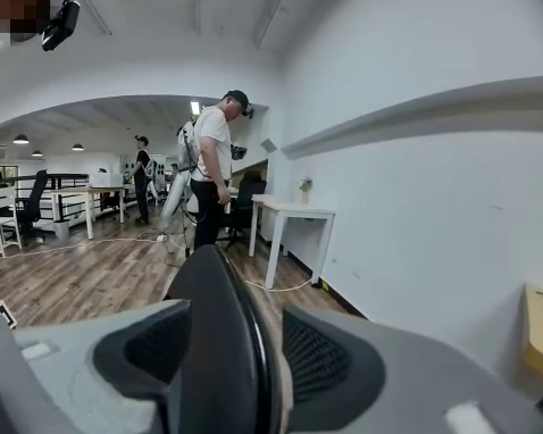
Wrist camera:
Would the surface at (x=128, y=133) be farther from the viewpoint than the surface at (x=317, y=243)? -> yes
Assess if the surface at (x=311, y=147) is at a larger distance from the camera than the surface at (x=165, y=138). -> no
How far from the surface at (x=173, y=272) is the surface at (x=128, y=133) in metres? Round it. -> approximately 5.9 m
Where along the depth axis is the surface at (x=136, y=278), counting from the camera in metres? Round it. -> approximately 1.3 m
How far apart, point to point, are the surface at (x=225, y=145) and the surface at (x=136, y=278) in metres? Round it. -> approximately 1.5 m
